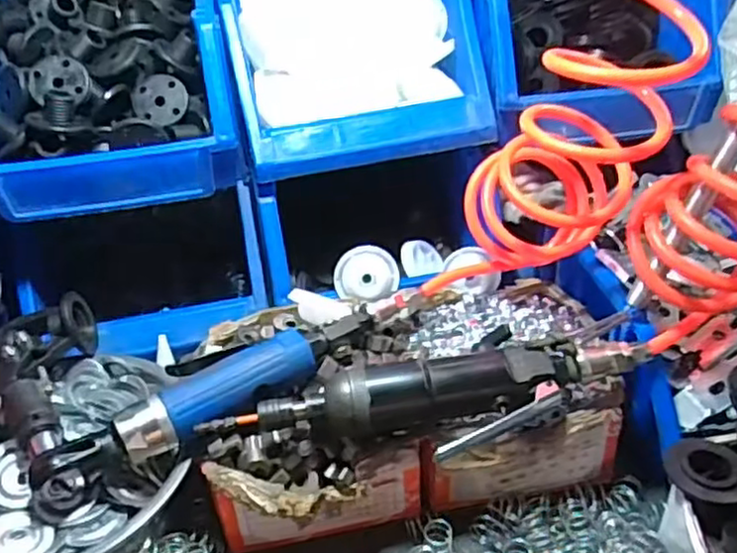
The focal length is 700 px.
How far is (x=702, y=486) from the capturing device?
0.384 meters

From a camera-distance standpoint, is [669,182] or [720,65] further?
[720,65]

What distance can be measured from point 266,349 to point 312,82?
11.67 inches

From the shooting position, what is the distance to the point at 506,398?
0.419 metres

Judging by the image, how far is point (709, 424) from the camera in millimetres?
447

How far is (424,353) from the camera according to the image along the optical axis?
497 millimetres

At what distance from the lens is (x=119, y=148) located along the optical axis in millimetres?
524

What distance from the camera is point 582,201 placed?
1.720ft

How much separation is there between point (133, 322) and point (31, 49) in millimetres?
239

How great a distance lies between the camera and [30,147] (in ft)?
1.694

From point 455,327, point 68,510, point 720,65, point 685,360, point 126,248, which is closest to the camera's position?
point 68,510

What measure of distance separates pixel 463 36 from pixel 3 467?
18.23 inches

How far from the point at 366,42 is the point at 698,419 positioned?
455 millimetres

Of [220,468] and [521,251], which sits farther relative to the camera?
[521,251]

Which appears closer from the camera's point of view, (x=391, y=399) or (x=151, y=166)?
(x=391, y=399)

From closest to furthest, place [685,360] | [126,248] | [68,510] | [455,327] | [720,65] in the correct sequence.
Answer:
[68,510]
[685,360]
[455,327]
[720,65]
[126,248]

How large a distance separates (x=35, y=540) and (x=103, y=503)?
0.039 meters

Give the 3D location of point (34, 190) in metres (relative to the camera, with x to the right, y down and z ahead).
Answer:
(-0.248, -0.064, 0.519)

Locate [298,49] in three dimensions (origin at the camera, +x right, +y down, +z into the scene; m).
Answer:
(-0.070, -0.227, 0.698)

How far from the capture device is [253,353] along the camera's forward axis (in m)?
0.449

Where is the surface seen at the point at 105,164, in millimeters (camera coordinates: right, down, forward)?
(-197, -84, 523)

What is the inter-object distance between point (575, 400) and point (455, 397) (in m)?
0.092

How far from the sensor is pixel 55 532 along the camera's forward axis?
0.395 meters
